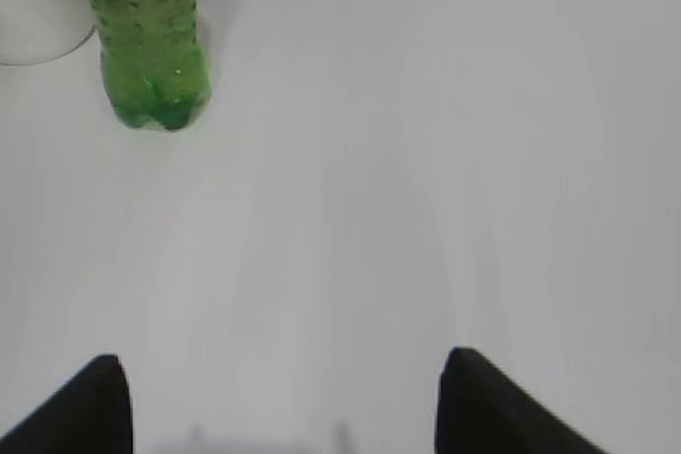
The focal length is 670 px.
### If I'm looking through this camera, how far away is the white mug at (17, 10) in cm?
38.8cm

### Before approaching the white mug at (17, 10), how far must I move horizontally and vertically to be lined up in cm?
left 15.0cm and up 4.4cm

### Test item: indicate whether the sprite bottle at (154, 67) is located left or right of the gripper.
left

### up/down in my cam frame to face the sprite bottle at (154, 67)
up

